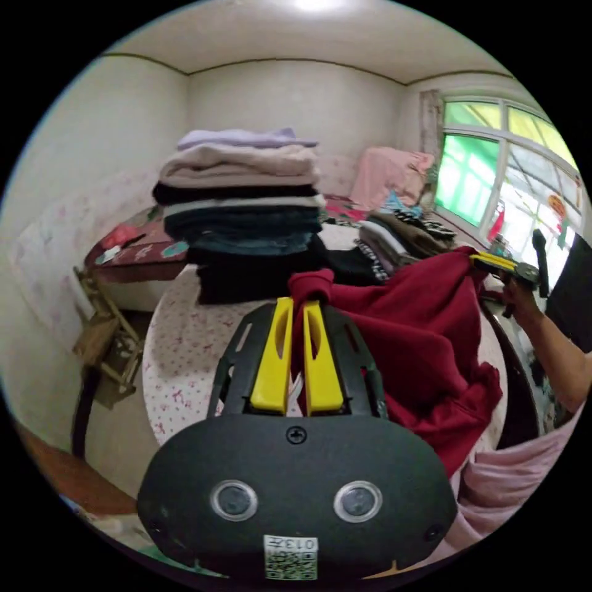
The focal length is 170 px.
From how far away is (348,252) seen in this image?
1.943 ft

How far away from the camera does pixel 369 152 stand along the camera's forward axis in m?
1.429

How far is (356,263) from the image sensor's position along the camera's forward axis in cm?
51.8

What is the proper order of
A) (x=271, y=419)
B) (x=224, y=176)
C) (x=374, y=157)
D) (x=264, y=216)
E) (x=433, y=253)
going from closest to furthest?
(x=271, y=419), (x=224, y=176), (x=264, y=216), (x=433, y=253), (x=374, y=157)

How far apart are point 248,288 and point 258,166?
258 millimetres

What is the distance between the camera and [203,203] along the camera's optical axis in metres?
0.237

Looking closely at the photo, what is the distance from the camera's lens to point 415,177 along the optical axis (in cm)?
114.9

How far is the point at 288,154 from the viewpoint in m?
0.226

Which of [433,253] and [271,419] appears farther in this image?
[433,253]

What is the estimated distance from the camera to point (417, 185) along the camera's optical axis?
1198 millimetres

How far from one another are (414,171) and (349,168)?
854mm

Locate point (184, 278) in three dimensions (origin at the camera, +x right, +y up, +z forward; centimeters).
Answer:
(-34.9, 6.8, 46.6)

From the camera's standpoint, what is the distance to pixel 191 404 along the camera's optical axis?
0.234 metres

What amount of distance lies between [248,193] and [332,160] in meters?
2.091

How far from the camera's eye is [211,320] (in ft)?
1.215

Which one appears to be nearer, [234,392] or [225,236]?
[234,392]

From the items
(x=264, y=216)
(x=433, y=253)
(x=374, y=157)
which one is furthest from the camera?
(x=374, y=157)

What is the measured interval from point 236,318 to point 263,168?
307mm

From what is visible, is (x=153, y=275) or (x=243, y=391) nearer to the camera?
(x=243, y=391)

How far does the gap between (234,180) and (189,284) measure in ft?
1.120

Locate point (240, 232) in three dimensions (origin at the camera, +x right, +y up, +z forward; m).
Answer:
(-0.110, 0.129, 0.306)

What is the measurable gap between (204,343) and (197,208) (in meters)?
0.259

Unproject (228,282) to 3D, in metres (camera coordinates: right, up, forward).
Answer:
(-0.157, 0.042, 0.373)
